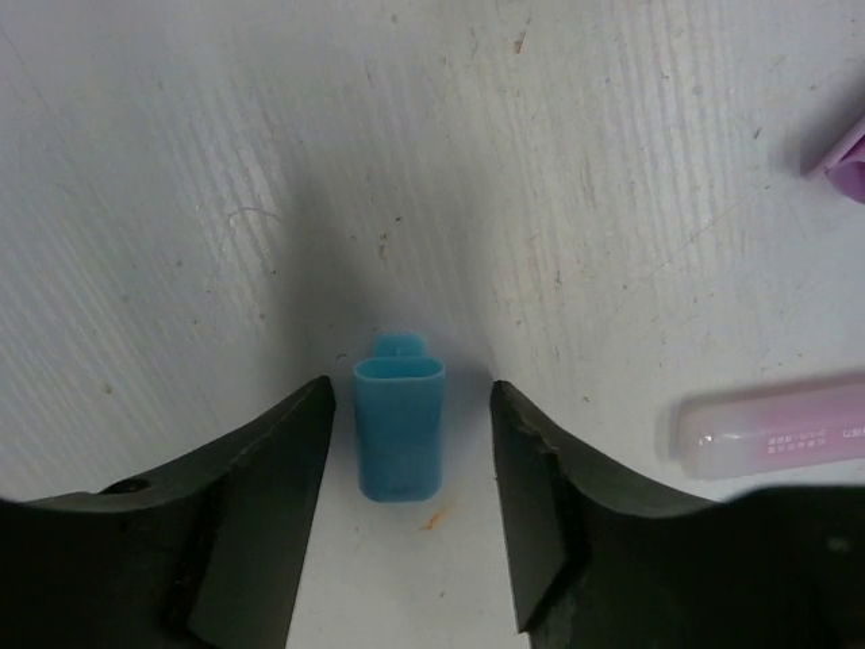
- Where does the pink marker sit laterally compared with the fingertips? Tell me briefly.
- Something like 10.3 centimeters right.
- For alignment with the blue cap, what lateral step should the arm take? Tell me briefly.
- Should be 0.2 centimeters left.
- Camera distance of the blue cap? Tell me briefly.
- About 13.7 centimeters.
